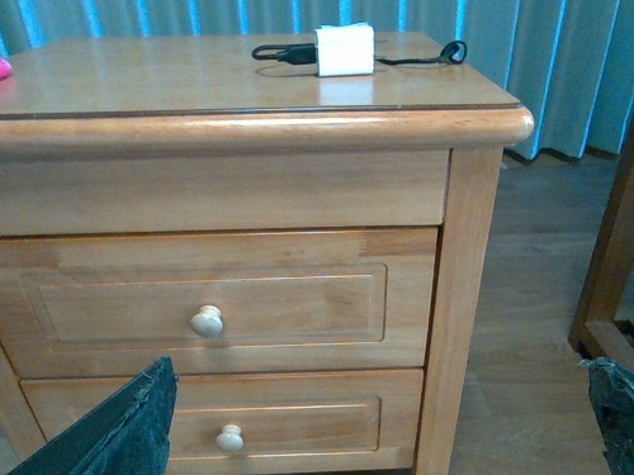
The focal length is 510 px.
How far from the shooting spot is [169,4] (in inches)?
55.10

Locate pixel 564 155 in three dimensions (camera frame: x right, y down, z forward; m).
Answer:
(0.789, -0.262, 1.585)

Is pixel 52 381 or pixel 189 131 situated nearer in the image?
pixel 189 131

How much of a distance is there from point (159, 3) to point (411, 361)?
1310mm

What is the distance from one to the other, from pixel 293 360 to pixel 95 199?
0.697ft

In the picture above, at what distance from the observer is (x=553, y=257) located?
1091 millimetres

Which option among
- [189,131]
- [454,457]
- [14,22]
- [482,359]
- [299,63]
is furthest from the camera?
[14,22]

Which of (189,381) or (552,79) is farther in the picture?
(552,79)

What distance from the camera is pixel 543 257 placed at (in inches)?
43.01

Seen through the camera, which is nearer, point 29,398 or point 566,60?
point 29,398

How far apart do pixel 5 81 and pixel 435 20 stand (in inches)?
48.65

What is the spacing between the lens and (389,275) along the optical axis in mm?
406

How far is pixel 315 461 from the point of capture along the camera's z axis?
52.7 centimetres

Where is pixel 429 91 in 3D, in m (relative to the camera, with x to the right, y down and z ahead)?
(0.085, -0.110, 0.383)

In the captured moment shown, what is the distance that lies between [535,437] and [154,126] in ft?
2.115

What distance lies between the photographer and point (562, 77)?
4.861 feet

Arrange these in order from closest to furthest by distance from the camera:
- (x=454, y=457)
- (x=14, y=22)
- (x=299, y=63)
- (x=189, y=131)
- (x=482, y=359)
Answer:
1. (x=189, y=131)
2. (x=299, y=63)
3. (x=454, y=457)
4. (x=482, y=359)
5. (x=14, y=22)

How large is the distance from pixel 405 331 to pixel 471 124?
18.6 centimetres

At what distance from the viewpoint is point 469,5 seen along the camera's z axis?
1404 millimetres

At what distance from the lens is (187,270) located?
0.403 m

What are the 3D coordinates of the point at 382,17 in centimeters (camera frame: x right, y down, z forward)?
(18.2, -61.4, 142.0)

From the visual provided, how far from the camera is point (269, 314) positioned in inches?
16.75

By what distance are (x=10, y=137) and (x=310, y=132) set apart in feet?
0.652
